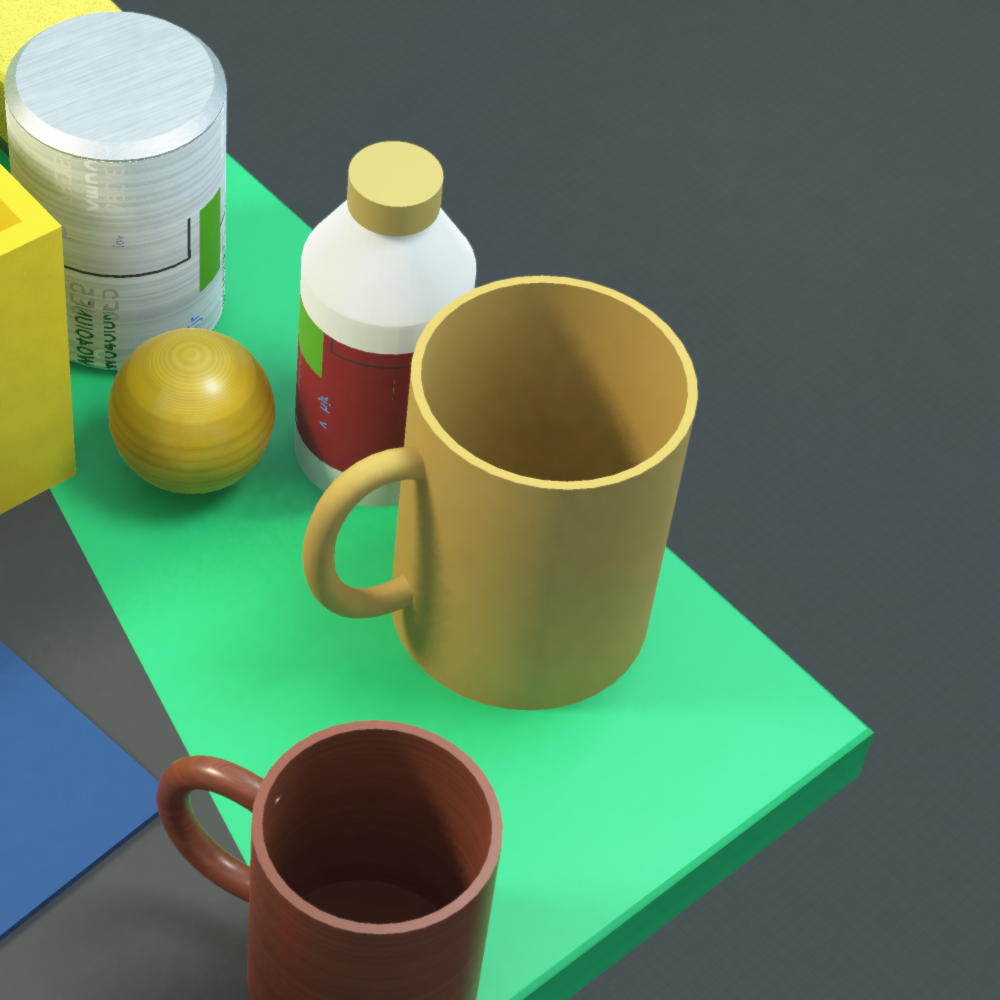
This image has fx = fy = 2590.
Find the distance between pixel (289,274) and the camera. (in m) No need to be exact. 0.97
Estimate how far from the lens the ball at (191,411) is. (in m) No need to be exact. 0.85
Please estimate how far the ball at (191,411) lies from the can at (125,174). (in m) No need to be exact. 0.08
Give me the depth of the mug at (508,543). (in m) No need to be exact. 0.79
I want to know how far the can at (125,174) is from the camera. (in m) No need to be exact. 0.85
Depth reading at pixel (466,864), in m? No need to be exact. 0.76
